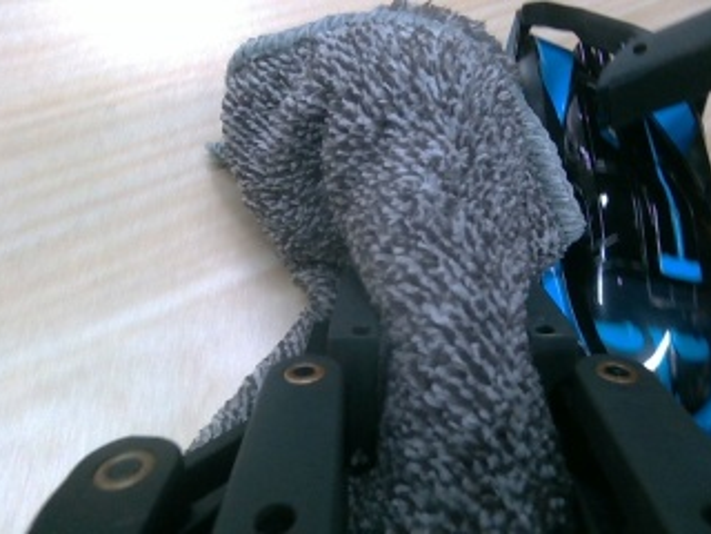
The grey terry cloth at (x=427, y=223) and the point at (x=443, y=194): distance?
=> around 0.005 metres
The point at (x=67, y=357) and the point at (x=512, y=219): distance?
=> around 0.091 metres
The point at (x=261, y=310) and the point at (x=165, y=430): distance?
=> around 0.032 metres
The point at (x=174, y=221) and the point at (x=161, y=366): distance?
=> around 0.035 metres
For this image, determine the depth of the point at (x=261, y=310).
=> around 0.115 metres
